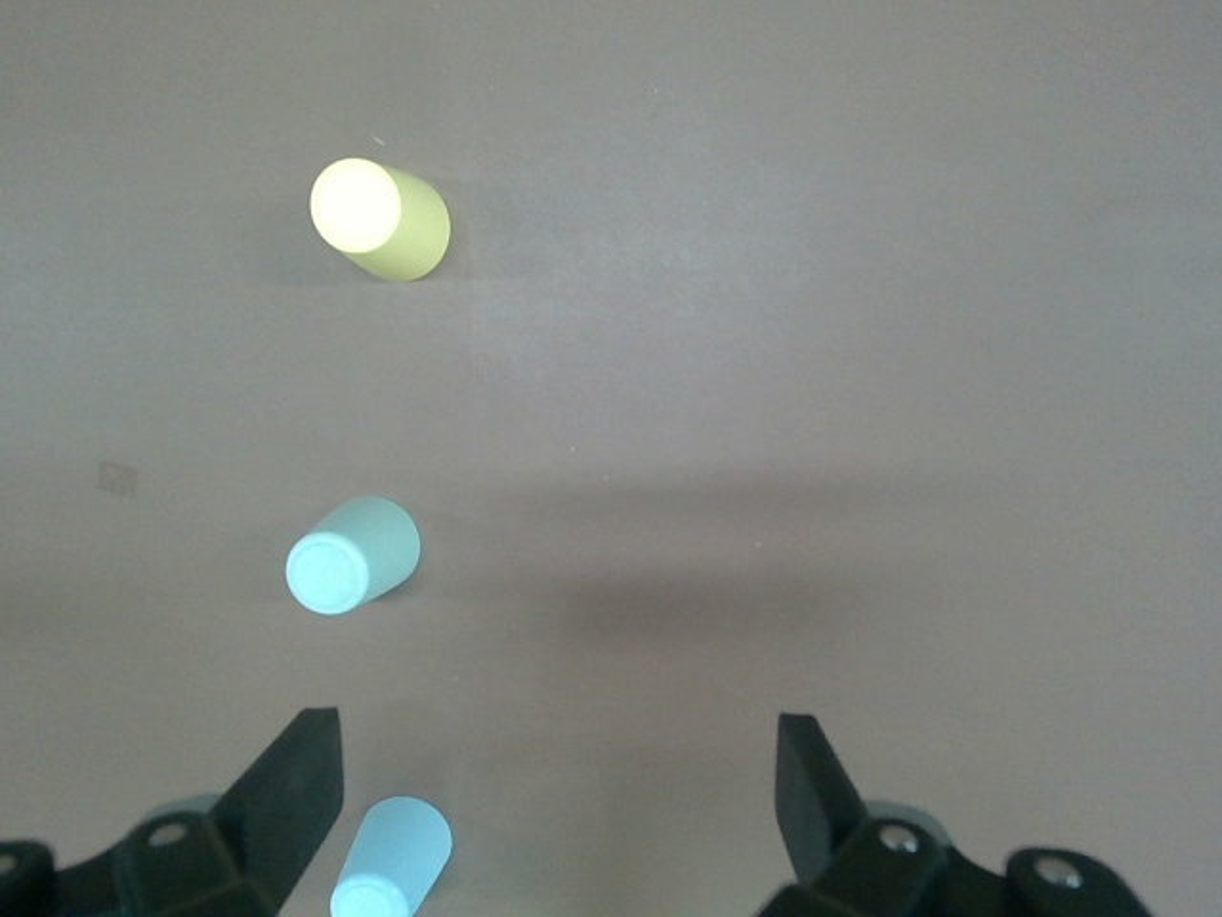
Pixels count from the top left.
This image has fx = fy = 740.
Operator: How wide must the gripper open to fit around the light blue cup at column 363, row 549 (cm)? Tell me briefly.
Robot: I'd say 6.8cm.
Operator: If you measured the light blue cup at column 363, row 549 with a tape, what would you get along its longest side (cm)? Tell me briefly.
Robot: Best guess, 9.9cm.
